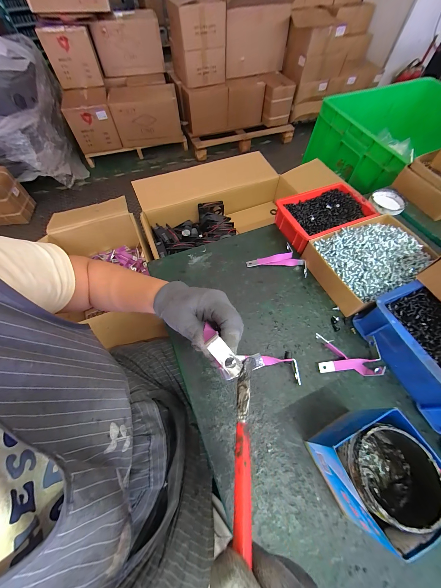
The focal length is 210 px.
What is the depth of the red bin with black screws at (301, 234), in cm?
49.1
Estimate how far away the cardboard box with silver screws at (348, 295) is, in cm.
42.3
